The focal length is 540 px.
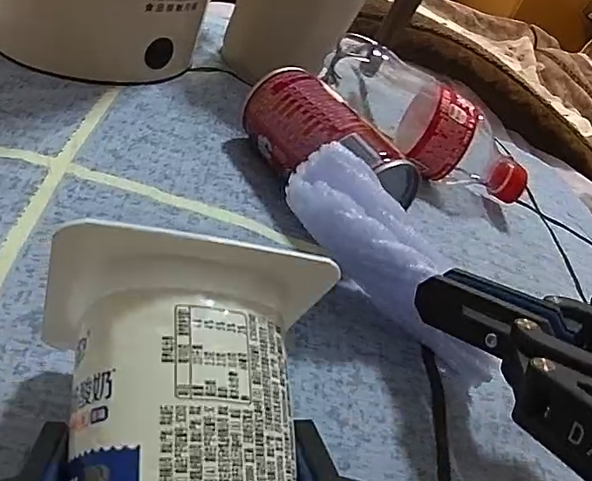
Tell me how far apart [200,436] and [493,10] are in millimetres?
2407

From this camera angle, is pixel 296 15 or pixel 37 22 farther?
pixel 296 15

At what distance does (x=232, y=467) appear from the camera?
0.09m

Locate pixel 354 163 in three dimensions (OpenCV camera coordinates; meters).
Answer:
(0.023, -0.030, 0.206)

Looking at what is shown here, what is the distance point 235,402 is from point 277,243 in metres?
0.14

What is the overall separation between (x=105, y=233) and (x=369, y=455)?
11.7 centimetres

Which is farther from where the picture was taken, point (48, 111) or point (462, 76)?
point (462, 76)

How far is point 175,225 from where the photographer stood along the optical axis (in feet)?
0.67

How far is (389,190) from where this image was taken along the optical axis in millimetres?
230

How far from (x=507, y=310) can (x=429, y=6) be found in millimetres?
1795

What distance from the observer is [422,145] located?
319mm

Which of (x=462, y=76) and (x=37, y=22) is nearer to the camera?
(x=37, y=22)

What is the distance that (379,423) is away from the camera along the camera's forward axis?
0.18m

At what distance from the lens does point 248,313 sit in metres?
0.10

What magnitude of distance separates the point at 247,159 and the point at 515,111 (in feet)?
1.83

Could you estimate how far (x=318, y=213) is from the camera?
20.3 cm

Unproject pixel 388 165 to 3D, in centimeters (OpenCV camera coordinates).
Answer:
(3.9, -3.2, 22.3)

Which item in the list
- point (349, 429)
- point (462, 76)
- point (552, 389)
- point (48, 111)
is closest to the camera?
point (552, 389)

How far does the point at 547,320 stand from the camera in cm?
17.1

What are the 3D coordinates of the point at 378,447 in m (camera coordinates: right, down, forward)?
(0.030, 0.068, 0.170)

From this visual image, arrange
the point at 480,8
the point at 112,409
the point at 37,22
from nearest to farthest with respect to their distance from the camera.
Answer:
the point at 112,409
the point at 37,22
the point at 480,8

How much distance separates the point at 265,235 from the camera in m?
0.22

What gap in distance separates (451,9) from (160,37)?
1.75 m
